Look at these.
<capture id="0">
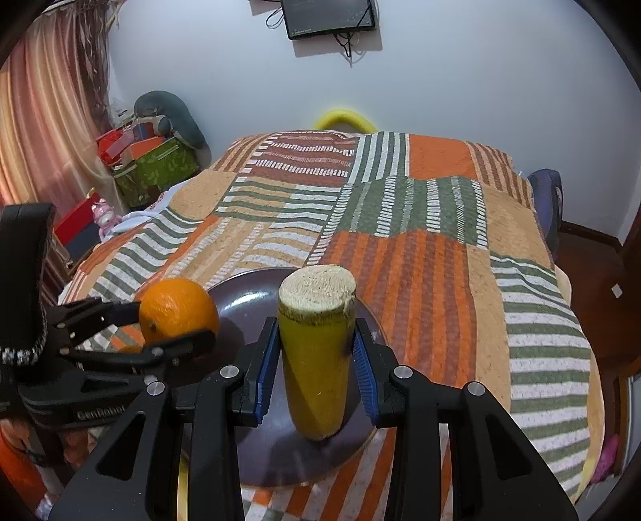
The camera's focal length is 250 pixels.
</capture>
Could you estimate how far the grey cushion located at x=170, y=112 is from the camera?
43.4 in

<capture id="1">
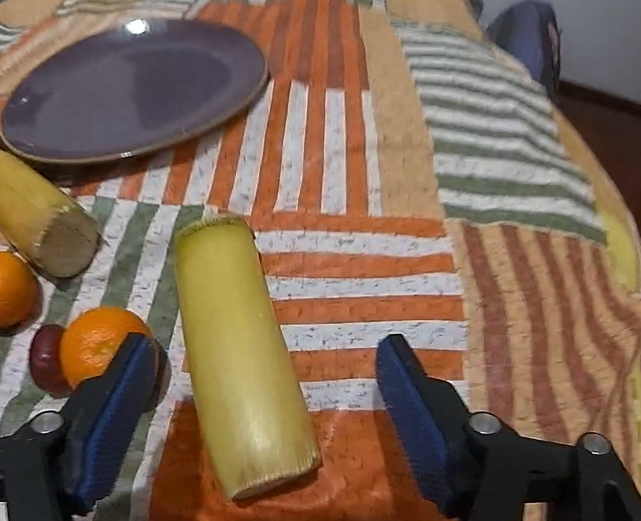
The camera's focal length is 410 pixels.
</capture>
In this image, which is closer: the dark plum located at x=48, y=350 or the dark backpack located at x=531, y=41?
the dark plum

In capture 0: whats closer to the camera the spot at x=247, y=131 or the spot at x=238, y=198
the spot at x=238, y=198

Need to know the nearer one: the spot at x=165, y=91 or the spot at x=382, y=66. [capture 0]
the spot at x=382, y=66

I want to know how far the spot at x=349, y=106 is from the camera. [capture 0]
39.6 in

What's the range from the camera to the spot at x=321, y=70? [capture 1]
10.9 in

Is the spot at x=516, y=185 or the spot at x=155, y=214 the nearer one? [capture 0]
the spot at x=516, y=185

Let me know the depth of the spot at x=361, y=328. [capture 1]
6.5 in

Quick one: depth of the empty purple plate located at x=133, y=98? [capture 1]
9.8 in

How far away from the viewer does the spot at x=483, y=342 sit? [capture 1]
6.2 in

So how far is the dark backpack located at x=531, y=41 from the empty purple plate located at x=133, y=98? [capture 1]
50.7 in

